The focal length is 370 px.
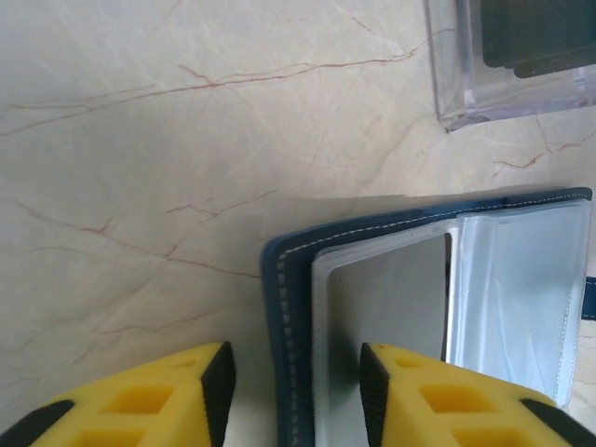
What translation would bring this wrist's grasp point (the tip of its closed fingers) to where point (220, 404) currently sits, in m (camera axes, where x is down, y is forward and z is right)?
(0.005, -0.011, -0.017)

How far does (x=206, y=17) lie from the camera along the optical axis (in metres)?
0.08

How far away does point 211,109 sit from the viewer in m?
0.08

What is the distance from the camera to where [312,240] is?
95mm

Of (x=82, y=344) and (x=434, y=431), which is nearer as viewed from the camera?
(x=434, y=431)

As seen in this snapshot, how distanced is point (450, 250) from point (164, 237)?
92mm

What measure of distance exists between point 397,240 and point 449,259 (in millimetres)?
27

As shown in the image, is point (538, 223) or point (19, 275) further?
point (538, 223)

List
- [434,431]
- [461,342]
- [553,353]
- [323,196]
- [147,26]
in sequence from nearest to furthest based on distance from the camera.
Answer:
[434,431] → [147,26] → [323,196] → [461,342] → [553,353]

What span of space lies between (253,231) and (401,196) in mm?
49

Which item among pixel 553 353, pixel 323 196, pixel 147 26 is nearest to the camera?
pixel 147 26

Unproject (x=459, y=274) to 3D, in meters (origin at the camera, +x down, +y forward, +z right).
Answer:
(0.017, 0.128, 0.059)

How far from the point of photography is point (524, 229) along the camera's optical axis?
0.14 meters

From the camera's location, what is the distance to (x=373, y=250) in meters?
0.11

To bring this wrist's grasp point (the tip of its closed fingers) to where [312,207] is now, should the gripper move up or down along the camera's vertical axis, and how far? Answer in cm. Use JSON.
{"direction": "up", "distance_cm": 4.0}

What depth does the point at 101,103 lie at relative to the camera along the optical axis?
2.84 inches

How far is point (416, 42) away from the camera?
0.10 m

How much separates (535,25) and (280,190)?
0.274ft

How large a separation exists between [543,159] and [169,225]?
14.4 cm

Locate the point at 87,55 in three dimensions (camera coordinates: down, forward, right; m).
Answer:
(-0.033, 0.070, -0.040)

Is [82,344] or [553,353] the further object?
[553,353]

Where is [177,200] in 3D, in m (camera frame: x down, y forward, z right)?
(-0.005, 0.082, -0.026)

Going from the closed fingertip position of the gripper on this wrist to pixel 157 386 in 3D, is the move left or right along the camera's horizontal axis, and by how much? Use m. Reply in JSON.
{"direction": "left", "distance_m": 0.026}

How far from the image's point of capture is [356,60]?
97mm

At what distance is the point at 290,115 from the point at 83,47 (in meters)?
0.05

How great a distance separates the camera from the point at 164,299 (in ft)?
0.28

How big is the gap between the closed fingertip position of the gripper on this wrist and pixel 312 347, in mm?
9
